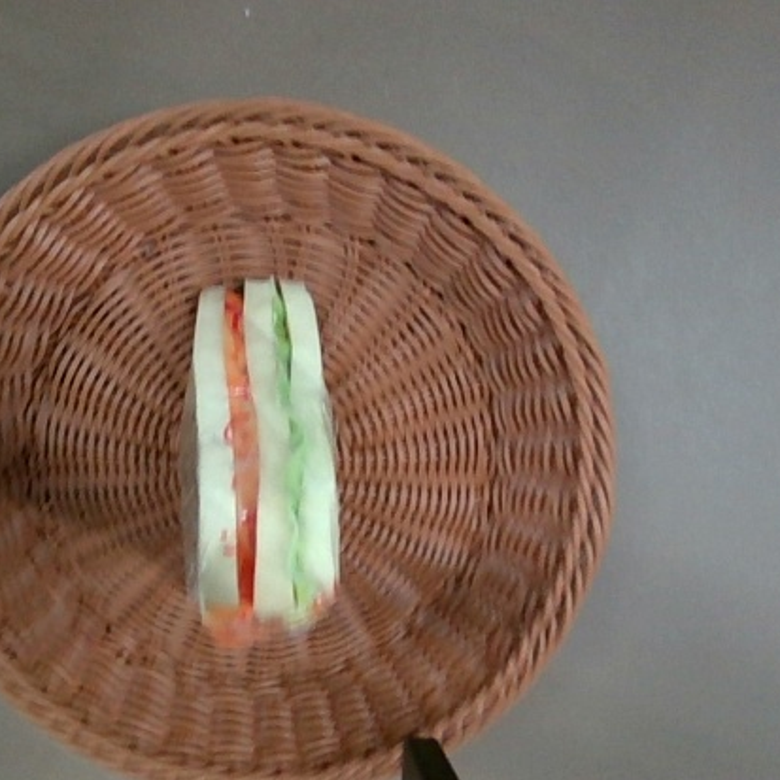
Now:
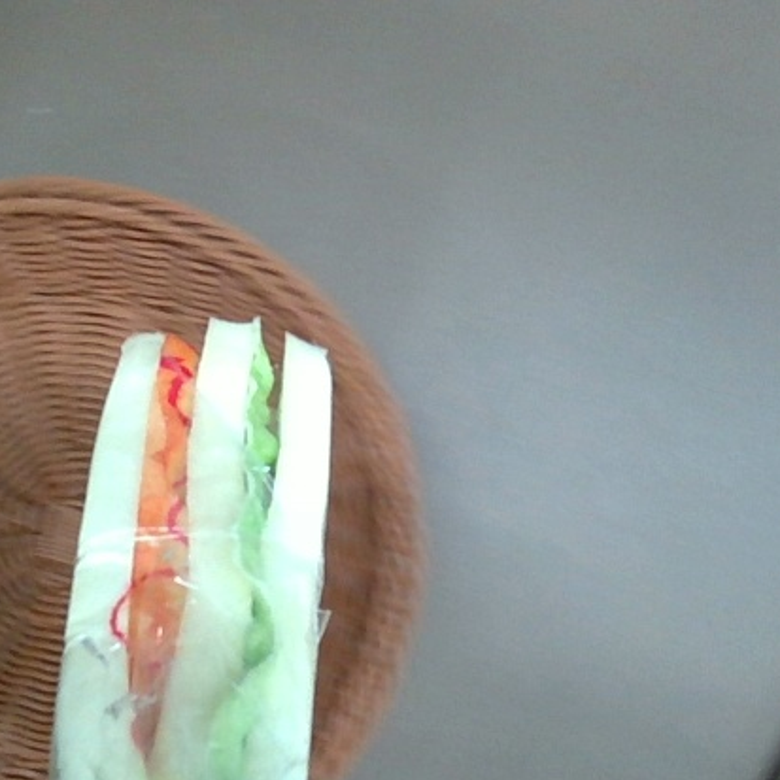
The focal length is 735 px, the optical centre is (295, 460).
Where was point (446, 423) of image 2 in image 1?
[632, 381]
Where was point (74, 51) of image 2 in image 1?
out of view
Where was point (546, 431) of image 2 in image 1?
[735, 397]
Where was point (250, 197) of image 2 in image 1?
[459, 122]
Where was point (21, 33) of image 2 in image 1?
out of view
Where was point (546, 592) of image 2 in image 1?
[705, 556]
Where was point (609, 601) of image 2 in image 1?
[767, 572]
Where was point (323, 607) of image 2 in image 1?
[490, 555]
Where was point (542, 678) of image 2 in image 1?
[686, 638]
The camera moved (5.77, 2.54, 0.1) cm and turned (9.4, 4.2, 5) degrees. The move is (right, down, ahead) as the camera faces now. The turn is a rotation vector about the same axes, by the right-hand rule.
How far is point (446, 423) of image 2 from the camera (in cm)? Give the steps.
Match in image 1: (632, 381)
Lens distortion: small
Corrected for the turn = (632, 381) rotated by (-9.4, -4.2, -5) degrees = (564, 477)
Parallax in x = 564 - 446 = 118 px
Pixels from centre = 564 - 295 = 269 px
Depth = (focal length · move right - pixels from centre · move ahead) / parallax = (735 · 5.77 - 269 · 0.1) / 118 = (4240.95 - 26.9) / 118 = 4214.05 / 118 = 35.7 cm
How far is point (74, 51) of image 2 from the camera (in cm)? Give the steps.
Match in image 1: out of view, so can't triangulate
Estimated depth ≈ 33.4 cm
